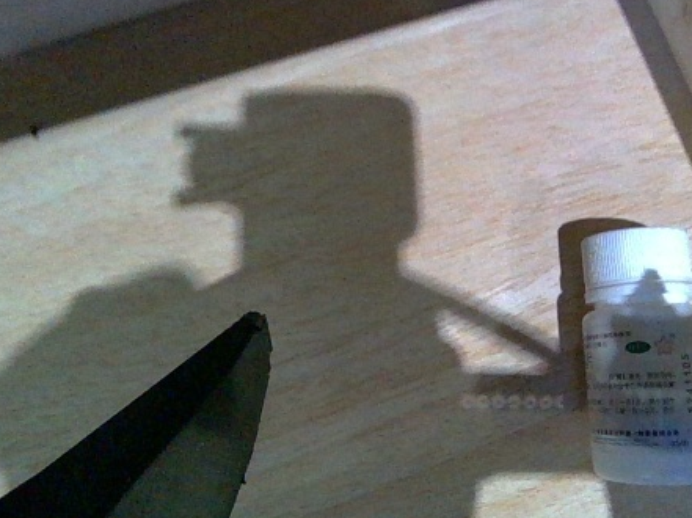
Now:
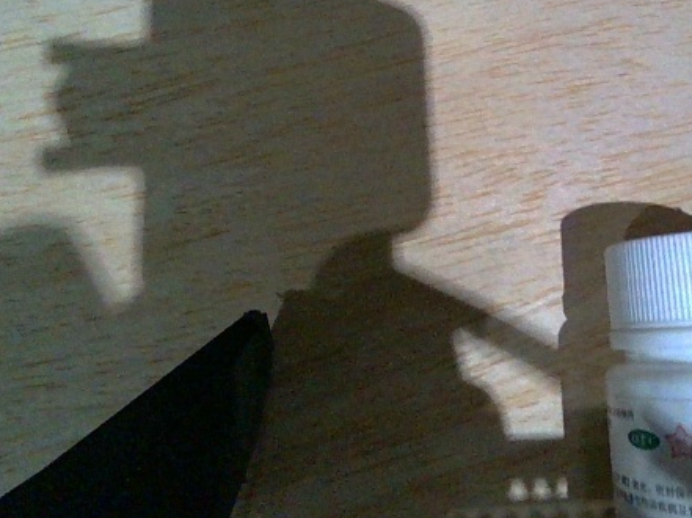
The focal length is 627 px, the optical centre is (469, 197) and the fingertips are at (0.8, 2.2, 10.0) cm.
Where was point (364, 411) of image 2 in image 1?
[392, 361]
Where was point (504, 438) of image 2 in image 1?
[479, 374]
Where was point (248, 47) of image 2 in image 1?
[308, 138]
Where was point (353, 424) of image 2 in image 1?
[384, 370]
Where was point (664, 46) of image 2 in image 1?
[576, 115]
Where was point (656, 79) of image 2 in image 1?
[572, 137]
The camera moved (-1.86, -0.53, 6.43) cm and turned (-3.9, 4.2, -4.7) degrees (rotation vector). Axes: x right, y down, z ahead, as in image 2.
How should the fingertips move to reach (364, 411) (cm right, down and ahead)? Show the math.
Match in image 1: (392, 361)
Lens distortion: small
Corrected for the turn = (392, 361) rotated by (3.9, -4.2, 4.7) degrees = (335, 309)
Shift in y = 309 - 411 = -102 px
Pixels from centre = 309 - 197 = 112 px
Depth = (focal length * move down - pixels from centre * move ahead) / shift = (627 * (-0.53) - 112 * 6.43) / (-102) = (-332.31 - 720.16) / (-102) = -1052.47 / (-102) = 10.3 cm
Right of the camera = (x - centre x) * depth / focal length = (364 - 469) * 10.3 / 627 = -1.7 cm
Down from the camera = (y - centre y) * depth / focal length = (411 - 197) * 10.3 / 627 = 3.5 cm
From the fingertips = (right, down, depth) - fingertips = (-1.7, 3.5, 10.3) - (0.8, 2.2, 10.0) = (-2.5, 1.3, 0.3) cm
Between the fingers? maybe
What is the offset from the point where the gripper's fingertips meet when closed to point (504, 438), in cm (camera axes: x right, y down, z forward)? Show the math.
Match in image 1: (479, 374)
Lens distortion: small
Corrected for the turn = (479, 374) rotated by (3.9, -4.2, 4.7) degrees = (421, 327)
Shift in y = 327 - 438 = -111 px
Pixels from centre = 327 - 197 = 130 px
Depth = (focal length * move down - pixels from centre * move ahead) / shift = (627 * (-0.53) - 130 * 6.43) / (-111) = (-332.31 - 835.9) / (-111) = -1168.21 / (-111) = 10.5 cm
Right of the camera = (x - centre x) * depth / focal length = (504 - 469) * 10.5 / 627 = 0.6 cm
Down from the camera = (y - centre y) * depth / focal length = (438 - 197) * 10.5 / 627 = 4.0 cm
From the fingertips = (right, down, depth) - fingertips = (0.6, 4.0, 10.5) - (0.8, 2.2, 10.0) = (-0.2, 1.8, 0.5) cm
Between the fingers? no
